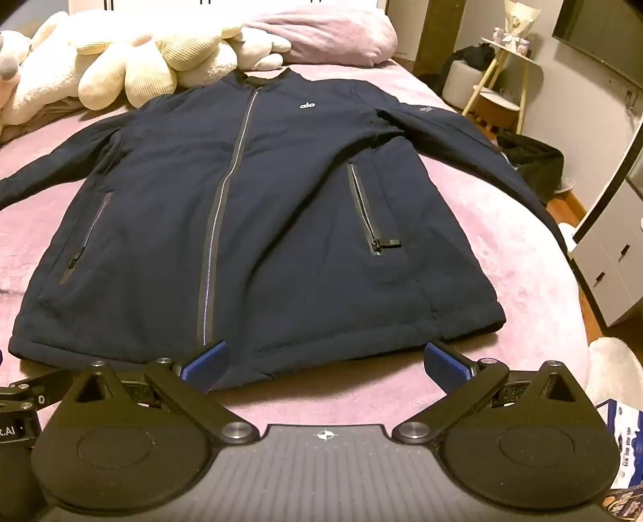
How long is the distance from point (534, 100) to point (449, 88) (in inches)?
27.77

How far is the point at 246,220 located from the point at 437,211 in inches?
8.60

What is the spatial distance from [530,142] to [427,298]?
6.195ft

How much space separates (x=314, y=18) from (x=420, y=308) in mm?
959

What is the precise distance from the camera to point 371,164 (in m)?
0.382

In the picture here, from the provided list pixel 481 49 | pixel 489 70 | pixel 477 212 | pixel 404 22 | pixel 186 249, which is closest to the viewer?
pixel 186 249

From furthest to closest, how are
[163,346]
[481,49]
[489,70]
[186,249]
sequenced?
[481,49], [489,70], [186,249], [163,346]

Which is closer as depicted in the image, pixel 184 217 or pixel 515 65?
pixel 184 217

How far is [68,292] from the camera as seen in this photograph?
222 mm

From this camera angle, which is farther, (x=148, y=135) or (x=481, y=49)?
(x=481, y=49)

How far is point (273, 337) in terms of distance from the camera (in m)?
0.238

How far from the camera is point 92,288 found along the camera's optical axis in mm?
236

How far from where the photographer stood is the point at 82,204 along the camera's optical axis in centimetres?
30.1

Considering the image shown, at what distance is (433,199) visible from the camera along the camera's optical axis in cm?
34.7

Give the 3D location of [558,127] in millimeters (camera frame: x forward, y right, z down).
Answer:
(1361, 1541, -973)

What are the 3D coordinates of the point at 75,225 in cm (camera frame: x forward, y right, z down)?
(28.6, -32.7, -6.3)

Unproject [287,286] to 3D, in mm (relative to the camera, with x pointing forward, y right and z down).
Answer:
(264, -34, 11)

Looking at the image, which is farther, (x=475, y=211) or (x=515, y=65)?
(x=515, y=65)

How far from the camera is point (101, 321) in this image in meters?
0.222

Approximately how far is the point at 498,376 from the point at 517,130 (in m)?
2.411

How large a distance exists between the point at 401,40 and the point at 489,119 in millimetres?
1996

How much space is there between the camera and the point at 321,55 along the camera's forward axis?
75.2cm

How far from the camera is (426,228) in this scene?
318 millimetres
